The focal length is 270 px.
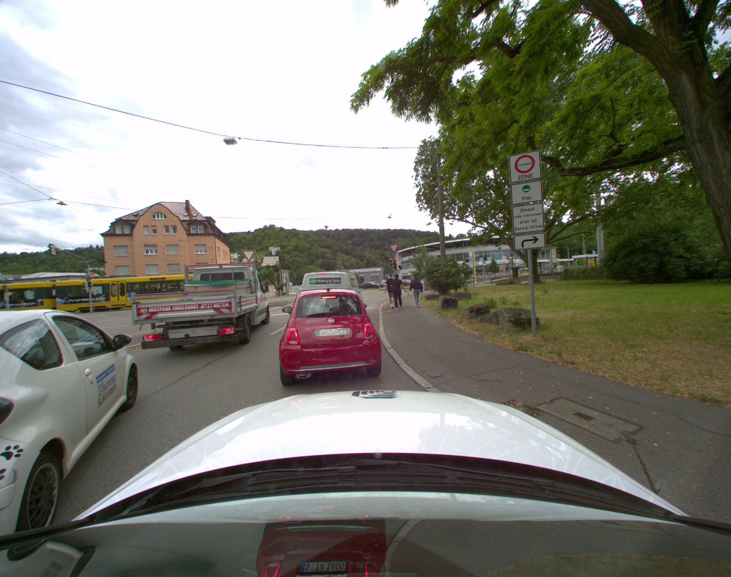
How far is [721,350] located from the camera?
13.6 ft

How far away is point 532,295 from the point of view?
549 inches

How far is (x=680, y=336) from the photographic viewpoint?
497 cm

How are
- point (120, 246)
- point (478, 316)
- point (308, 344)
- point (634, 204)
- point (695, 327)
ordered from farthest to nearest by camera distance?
point (120, 246) → point (634, 204) → point (478, 316) → point (695, 327) → point (308, 344)

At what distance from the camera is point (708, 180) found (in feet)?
13.7

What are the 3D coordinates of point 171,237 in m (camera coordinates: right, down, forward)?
(-32.89, -8.13, 45.16)

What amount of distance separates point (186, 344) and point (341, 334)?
4.42 metres

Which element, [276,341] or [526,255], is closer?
[276,341]

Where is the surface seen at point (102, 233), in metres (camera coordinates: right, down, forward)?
(-41.86, -8.16, 42.75)

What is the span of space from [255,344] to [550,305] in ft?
33.6

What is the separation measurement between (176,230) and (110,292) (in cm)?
2041

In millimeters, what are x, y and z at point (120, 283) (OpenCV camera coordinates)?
(-26177, -393, 28588)

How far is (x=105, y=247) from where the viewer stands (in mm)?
42765

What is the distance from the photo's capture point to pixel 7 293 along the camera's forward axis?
25664 mm

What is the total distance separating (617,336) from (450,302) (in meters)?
6.21

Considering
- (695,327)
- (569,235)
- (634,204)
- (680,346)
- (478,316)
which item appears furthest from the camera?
(569,235)

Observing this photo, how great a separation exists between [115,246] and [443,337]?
56.3m

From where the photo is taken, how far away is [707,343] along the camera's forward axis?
4450mm

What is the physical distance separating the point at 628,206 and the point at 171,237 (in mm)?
56913

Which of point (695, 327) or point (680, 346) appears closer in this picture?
point (680, 346)

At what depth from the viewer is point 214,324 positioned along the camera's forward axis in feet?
25.5

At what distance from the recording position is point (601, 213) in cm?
1831

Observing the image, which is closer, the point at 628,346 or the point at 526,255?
the point at 628,346
